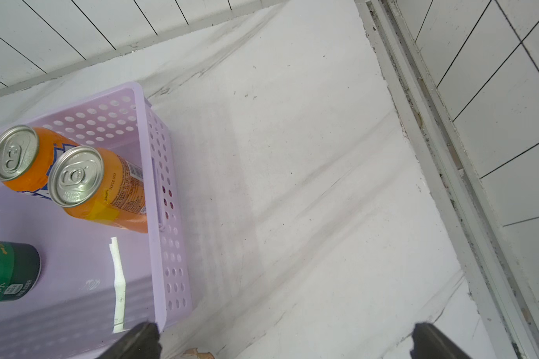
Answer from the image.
- Robot, how far are your fingertips from the gripped can at (96, 184)?
- 0.220 m
